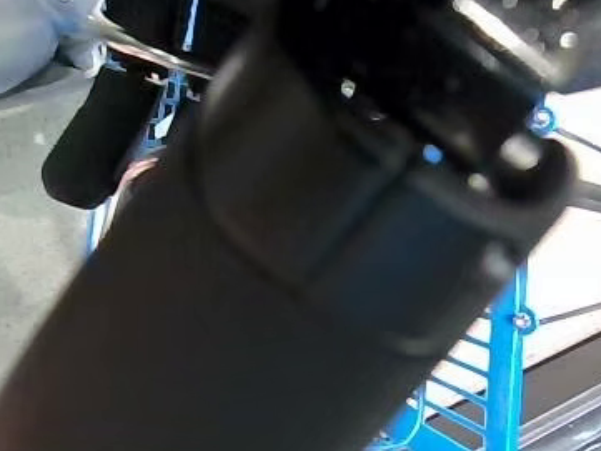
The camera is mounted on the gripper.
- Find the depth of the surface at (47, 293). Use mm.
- Roughly 480 millimeters from the viewpoint.
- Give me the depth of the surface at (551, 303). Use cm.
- Maybe 58.7 centimeters.
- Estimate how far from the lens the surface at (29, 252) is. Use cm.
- That's 47.0 centimeters.
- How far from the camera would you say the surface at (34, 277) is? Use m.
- It's 0.475 meters away.
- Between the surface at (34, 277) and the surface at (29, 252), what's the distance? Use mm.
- 24 millimeters
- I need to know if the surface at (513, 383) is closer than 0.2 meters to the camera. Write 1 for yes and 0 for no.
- 0
